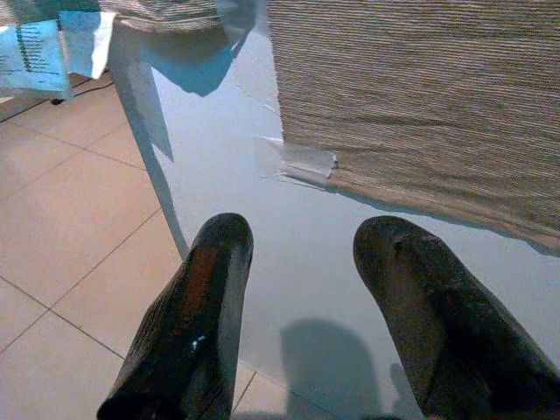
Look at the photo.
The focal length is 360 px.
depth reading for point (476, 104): 18.1 cm.
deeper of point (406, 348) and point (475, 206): Point (475, 206).
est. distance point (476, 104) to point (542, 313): 17.4 cm.
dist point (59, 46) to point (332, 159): 25.3 cm.
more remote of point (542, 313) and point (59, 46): Point (59, 46).
